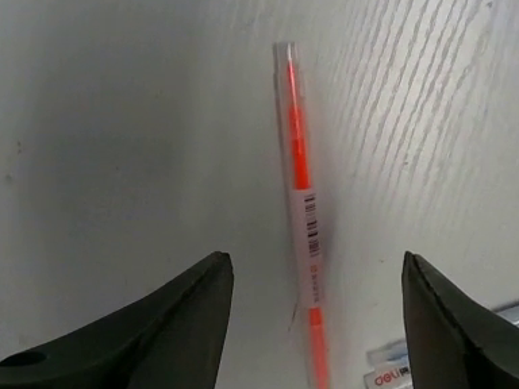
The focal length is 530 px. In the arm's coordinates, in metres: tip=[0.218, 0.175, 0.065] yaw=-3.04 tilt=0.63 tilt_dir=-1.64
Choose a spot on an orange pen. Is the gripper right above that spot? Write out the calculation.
Orange pen: pixel (291, 96)
Going straight down, the gripper lands at: (304, 211)
Offset right in the image ≈ -0.005 m
Offset up in the image ≈ 0.043 m
Image right, in the arm's axes = (cos(yaw), sin(yaw)) = (cos(-3.04), sin(-3.04)) = (-0.995, -0.101)
Image up, in the arm's axes = (-sin(yaw), cos(yaw)) = (0.101, -0.995)
Move = offset right · image right + offset up · image up = -0.005 · (-0.995, -0.101) + 0.043 · (0.101, -0.995) = (0.009, -0.042) m
Goal = tip + move = (0.218, 0.175) + (0.009, -0.042) = (0.227, 0.133) m
Length of the move = √(0.009² + (-0.042)²) = 0.043 m
Lined up (within 0.02 m)? 0.043 ≥ 0.02, so no
